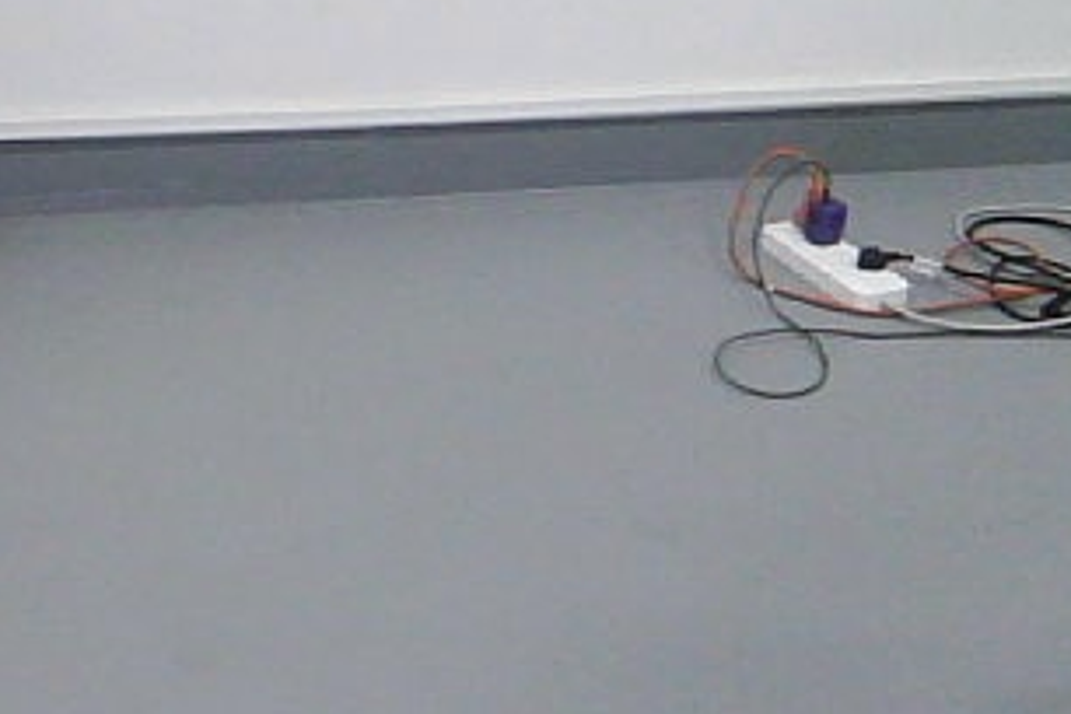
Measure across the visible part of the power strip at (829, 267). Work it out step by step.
Physical span ≈ 19.7 cm
Opposite edges: (762, 244), (907, 295)
Span in the image = √((907 − 762)² + (295 − 244)²) = 154 px
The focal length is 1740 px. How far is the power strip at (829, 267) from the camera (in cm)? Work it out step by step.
Distance from the camera = focal length × physical span / span in the image = 1740 × 19.7 / 154 = 222.6 cm
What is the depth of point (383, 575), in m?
1.684
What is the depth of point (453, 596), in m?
1.655
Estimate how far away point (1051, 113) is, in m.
2.498
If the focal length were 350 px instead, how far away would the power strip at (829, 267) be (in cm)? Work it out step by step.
Distance from the camera = focal length × physical span / span in the image = 350 × 19.7 / 154 = 44.8 cm
